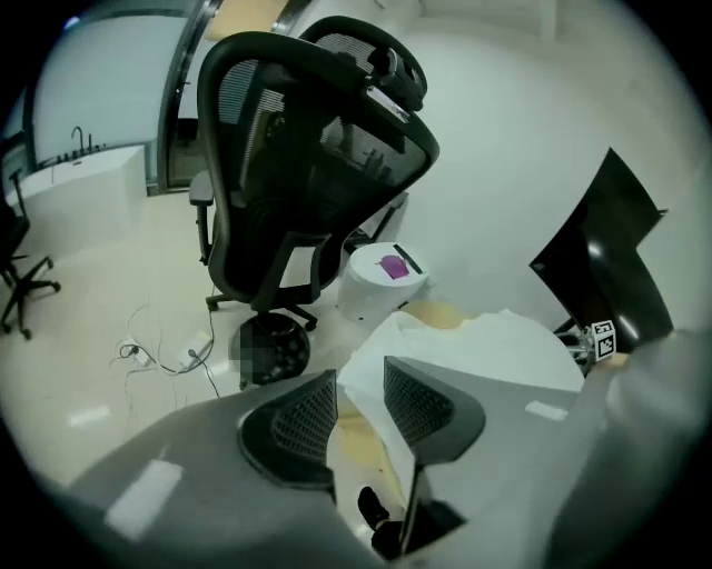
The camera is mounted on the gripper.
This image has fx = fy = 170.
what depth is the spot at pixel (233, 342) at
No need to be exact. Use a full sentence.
Measured from the camera, the spot at pixel (233, 342) is 57 centimetres away.

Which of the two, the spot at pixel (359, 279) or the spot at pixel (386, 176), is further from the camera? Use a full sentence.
Between the spot at pixel (359, 279) and the spot at pixel (386, 176), the more distant from the lens is the spot at pixel (359, 279).

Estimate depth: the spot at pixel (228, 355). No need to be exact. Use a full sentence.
The z-distance from the camera to the spot at pixel (228, 355) is 68 centimetres.

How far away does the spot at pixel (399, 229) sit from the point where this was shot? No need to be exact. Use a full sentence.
The camera sees the spot at pixel (399, 229) at a depth of 138 centimetres.

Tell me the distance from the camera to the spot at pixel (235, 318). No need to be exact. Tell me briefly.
The spot at pixel (235, 318) sits 82 centimetres from the camera.

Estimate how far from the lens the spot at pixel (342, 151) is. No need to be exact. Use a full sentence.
The distance between the lens and the spot at pixel (342, 151) is 28 centimetres.

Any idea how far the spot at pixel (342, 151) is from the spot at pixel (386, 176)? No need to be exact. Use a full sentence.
Between the spot at pixel (342, 151) and the spot at pixel (386, 176), the distance is 15 centimetres.

